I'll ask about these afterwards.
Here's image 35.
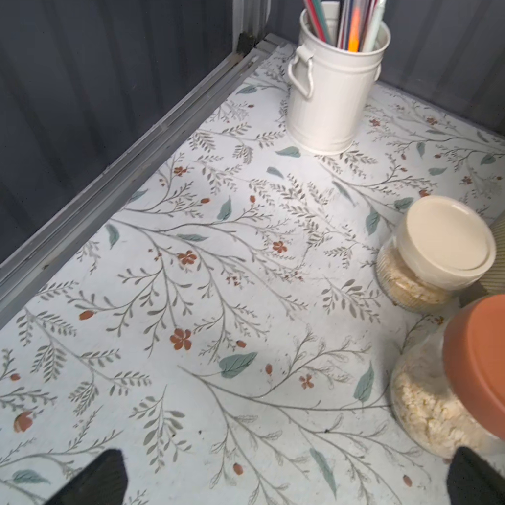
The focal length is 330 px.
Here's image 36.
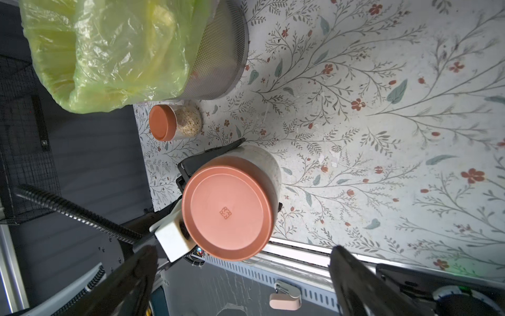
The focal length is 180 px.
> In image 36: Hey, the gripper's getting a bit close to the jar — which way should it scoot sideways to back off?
right
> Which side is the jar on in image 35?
right
